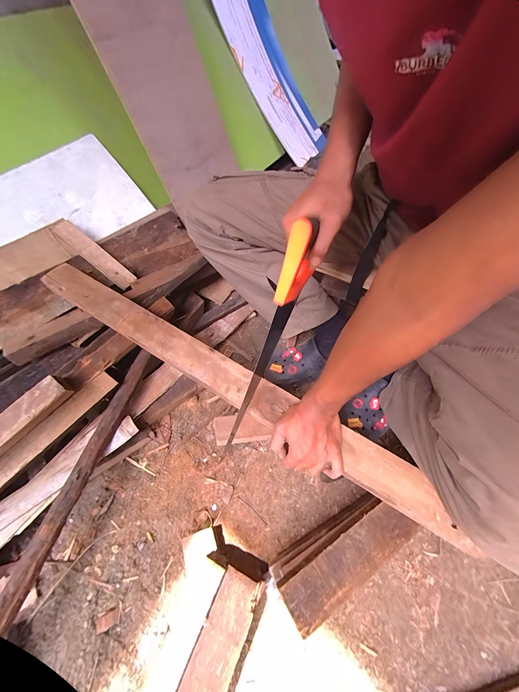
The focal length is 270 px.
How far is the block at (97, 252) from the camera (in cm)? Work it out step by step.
Edge pixels: (55, 222), (130, 285)
Physical size: about 24.3 cm
Size in pixels = sqrt((130 - 55)^2 + (285 - 222)^2) = 98 px
Depth = focal length * physical size / size in pixels = 270 * 24.3 / 98 = 66.9 cm
